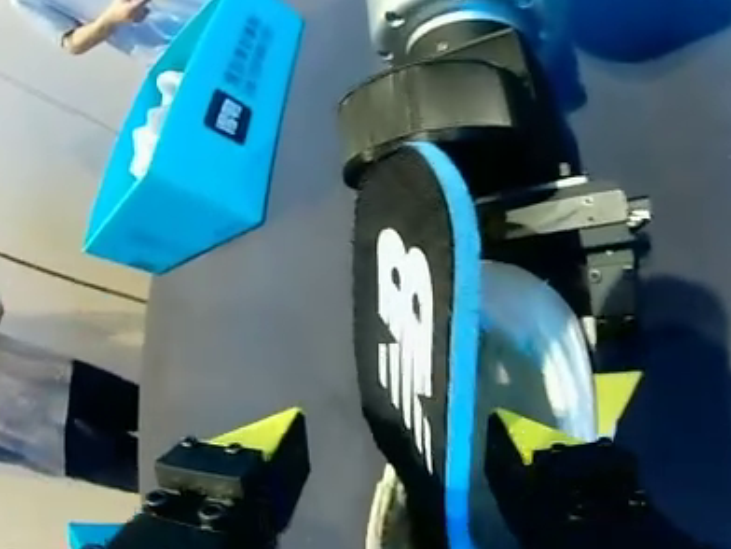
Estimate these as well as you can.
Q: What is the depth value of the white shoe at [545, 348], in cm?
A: ~12.2 cm
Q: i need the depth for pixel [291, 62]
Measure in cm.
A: ~48.8 cm
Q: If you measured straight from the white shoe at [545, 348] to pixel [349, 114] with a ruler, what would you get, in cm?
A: ~10.0 cm
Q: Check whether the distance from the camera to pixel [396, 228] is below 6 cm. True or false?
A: False
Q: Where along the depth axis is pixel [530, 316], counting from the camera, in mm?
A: ~125 mm
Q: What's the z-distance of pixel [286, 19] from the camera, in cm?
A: ~49.1 cm
